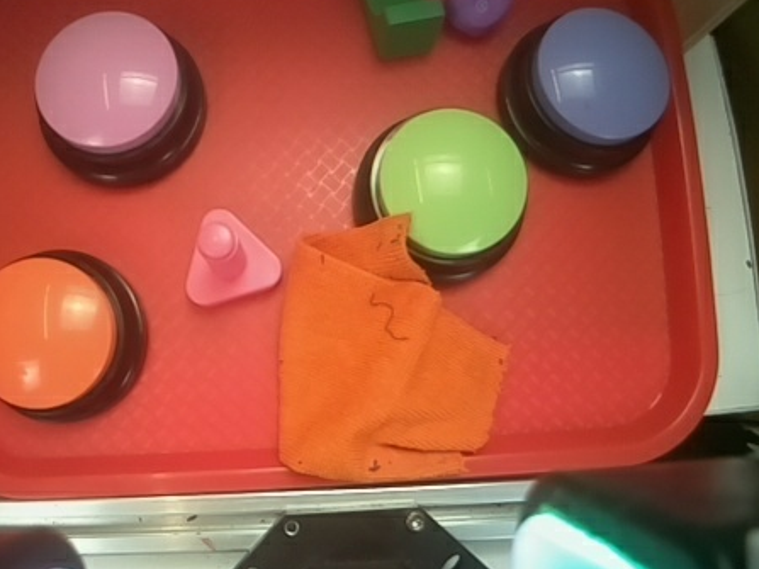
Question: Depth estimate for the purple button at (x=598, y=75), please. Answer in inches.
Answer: 11 inches

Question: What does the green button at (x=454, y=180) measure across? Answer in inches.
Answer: 3 inches

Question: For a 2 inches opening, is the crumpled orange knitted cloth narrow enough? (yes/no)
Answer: no

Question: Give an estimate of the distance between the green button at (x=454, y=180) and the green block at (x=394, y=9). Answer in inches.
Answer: 4 inches

